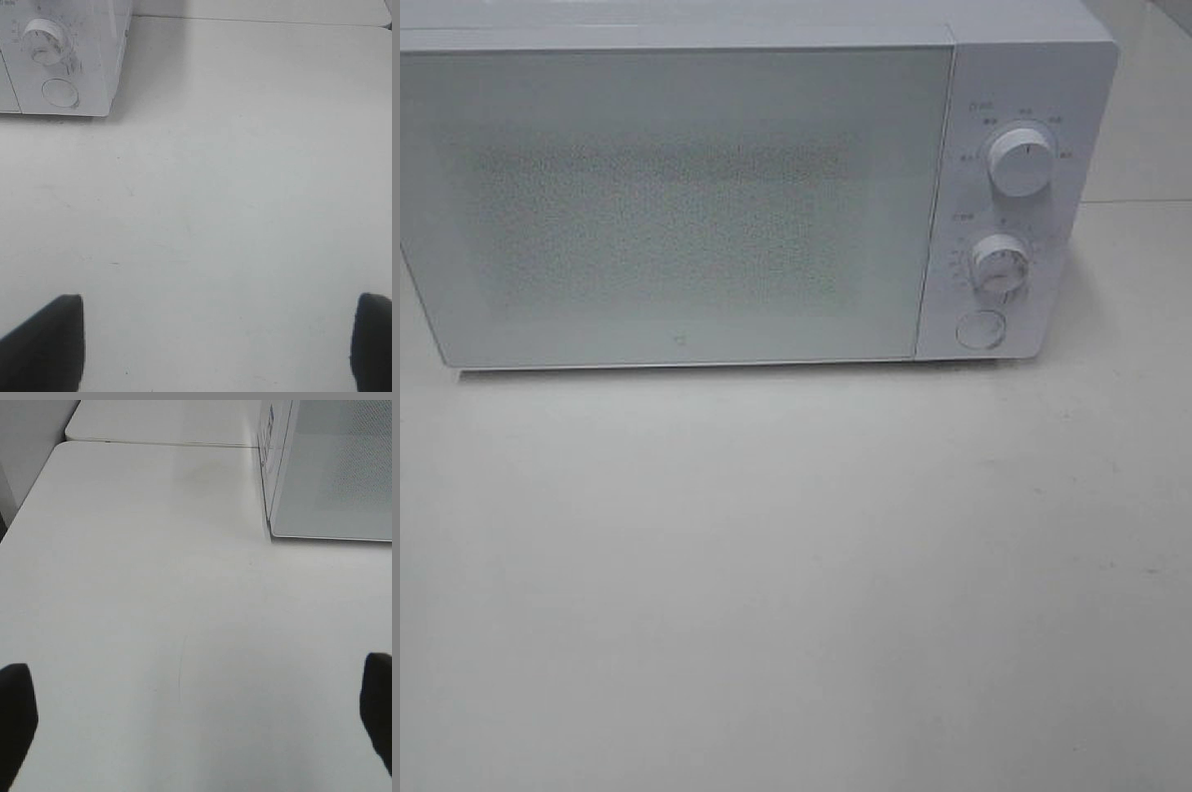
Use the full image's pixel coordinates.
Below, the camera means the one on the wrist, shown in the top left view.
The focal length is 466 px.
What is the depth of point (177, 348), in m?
0.360
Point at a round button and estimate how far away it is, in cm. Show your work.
Location: (59, 91)
Opposite edges: (42, 93), (78, 93)
Size in the image = 78 − 42 = 36 px
Real size ≈ 3.6 cm
Distance = focal length × real size / size in the image = 466 × 3.6 / 36 = 46.6 cm
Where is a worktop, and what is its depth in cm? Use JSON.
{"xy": [250, 187], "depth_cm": 47.3}
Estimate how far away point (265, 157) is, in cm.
50.5
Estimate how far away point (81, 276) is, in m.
0.397
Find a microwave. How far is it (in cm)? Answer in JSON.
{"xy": [24, 55], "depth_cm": 44.9}
